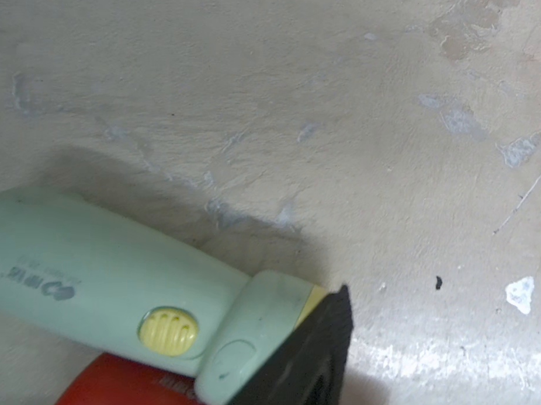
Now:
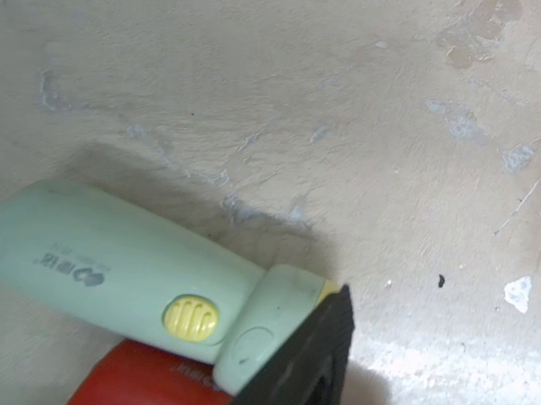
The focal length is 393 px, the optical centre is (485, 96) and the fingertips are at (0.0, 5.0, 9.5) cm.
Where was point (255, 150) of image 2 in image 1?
[240, 150]
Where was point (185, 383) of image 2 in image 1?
[167, 395]
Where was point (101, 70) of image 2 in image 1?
[76, 71]
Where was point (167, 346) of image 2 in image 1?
[146, 360]
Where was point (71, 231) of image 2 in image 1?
[40, 243]
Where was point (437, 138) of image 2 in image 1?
[432, 133]
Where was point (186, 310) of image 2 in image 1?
[163, 323]
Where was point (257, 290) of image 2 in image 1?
[239, 300]
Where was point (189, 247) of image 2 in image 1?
[169, 255]
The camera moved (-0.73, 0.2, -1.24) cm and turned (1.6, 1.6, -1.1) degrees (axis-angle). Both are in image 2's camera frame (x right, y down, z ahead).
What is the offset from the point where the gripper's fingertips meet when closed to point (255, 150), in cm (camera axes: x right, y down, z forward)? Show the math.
Same point in image 1: (240, 150)
Lens distortion: small
Without the rotation = (240, 150) rotated by (-1.6, -1.6, 1.1) degrees = (222, 157)
Disparity in x = 222 - 255 = -33 px
Pixels from centre = 222 - 485 = -263 px
Depth = (focal length * move right - pixels from centre * move ahead) / disparity = (393 * (-0.73) - (-263) * (-1.24)) / (-33) = (-286.89 - 326.12) / (-33) = -613.01 / (-33) = 18.6 cm
Right of the camera ≈ -10.8 cm
Down from the camera ≈ 2.4 cm
Offset = (right, down, depth) - fingertips = (-10.8, 2.4, 18.6) - (0.0, 5.0, 9.5) = (-10.8, -2.6, 9.1) cm
Between the fingers? no
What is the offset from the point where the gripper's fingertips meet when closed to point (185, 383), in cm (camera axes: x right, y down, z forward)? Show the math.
Same point in image 1: (167, 395)
Lens distortion: small
Without the rotation = (167, 395) rotated by (-1.6, -1.6, 1.1) degrees = (135, 414)
Disparity in x = 135 - 185 = -50 px
Pixels from centre = 135 - 485 = -350 px
Depth = (focal length * move right - pixels from centre * move ahead) / disparity = (393 * (-0.73) - (-350) * (-1.24)) / (-50) = (-286.89 - 434) / (-50) = -720.89 / (-50) = 14.4 cm
Right of the camera ≈ -11.0 cm
Down from the camera ≈ 9.9 cm
Offset = (right, down, depth) - fingertips = (-11.0, 9.9, 14.4) - (0.0, 5.0, 9.5) = (-11.0, 4.9, 4.9) cm
Between the fingers? no
